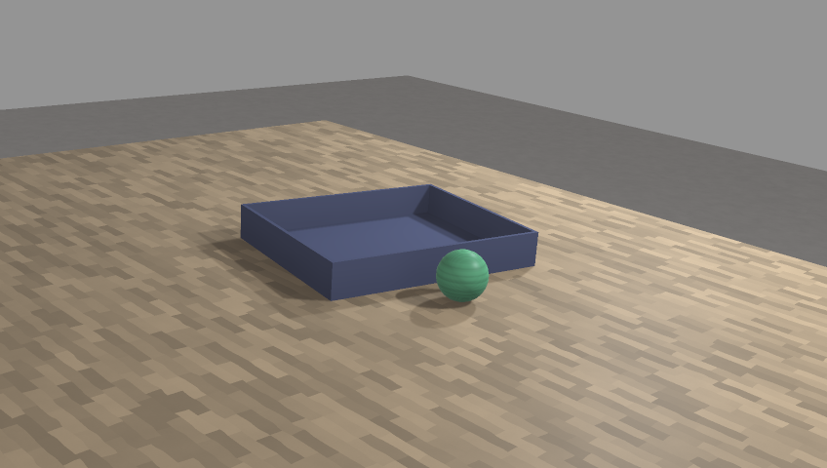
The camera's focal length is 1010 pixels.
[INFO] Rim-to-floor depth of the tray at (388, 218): 29 mm
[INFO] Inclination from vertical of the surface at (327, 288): 0°
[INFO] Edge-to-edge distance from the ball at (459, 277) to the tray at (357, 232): 19 mm
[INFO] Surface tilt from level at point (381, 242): 0°
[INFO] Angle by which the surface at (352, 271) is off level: 90°
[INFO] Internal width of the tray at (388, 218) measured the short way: 165 mm
